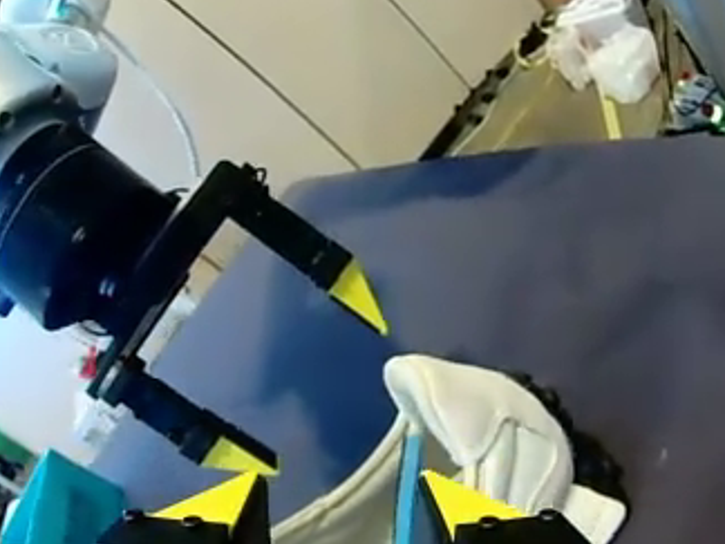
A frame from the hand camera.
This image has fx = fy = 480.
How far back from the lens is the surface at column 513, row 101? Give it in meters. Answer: 2.29
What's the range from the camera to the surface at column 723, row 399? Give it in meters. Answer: 0.17
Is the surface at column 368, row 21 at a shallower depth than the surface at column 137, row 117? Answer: Nope
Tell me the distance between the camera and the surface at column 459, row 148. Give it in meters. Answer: 2.37
